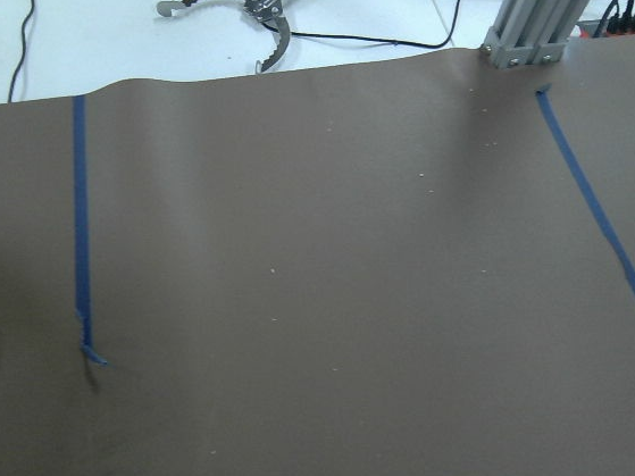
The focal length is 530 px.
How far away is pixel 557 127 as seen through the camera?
0.462 m

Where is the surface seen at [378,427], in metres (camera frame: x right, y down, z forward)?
(0.039, 0.122, 0.337)

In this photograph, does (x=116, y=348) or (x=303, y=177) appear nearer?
(x=116, y=348)

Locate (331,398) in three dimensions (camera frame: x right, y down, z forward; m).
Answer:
(0.009, 0.105, 0.344)

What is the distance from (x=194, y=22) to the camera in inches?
25.38

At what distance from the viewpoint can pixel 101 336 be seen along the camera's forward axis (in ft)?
1.163

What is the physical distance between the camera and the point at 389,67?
0.485 meters

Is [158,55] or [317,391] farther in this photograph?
[158,55]

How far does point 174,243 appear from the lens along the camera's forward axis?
1.279 ft

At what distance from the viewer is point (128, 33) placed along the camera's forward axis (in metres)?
0.630

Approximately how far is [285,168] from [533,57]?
9.97 inches

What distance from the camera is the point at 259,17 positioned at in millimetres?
648

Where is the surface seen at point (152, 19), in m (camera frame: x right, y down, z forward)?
(-0.199, -0.264, 0.642)

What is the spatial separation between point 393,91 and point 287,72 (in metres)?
0.096

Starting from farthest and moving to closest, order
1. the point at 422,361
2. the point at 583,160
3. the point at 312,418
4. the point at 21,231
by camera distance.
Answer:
the point at 583,160 > the point at 21,231 > the point at 422,361 > the point at 312,418

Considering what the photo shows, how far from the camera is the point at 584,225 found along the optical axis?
41.7 cm

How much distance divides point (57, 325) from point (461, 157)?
333 millimetres

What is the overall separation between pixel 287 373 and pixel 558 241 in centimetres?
23.1

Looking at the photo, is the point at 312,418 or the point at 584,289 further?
the point at 584,289

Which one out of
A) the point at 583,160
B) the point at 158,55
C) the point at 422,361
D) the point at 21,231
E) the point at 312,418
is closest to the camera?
the point at 312,418

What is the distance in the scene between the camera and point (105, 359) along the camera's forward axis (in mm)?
348

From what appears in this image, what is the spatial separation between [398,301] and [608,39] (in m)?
0.359

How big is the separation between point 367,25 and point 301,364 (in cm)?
47.4
